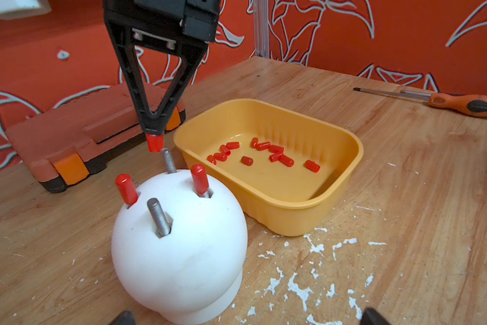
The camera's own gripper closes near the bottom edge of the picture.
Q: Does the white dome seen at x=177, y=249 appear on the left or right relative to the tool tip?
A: Confirmed: left.
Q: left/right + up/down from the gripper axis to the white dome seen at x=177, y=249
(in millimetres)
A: It's 47 millimetres to the left and 31 millimetres down.
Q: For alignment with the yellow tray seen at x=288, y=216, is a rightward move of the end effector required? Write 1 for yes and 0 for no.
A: 1
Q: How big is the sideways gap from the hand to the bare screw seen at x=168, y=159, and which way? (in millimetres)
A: Roughly 64 millimetres to the left.
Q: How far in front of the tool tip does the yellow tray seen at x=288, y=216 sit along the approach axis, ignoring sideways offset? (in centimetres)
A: 15 centimetres more.
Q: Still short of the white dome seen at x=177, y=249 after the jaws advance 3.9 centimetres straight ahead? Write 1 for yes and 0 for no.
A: 1
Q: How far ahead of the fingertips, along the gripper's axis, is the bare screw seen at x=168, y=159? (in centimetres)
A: 13 centimetres from the fingertips.
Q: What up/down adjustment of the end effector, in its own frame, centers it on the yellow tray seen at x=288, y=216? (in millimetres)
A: It's 59 millimetres down in the gripper's frame.
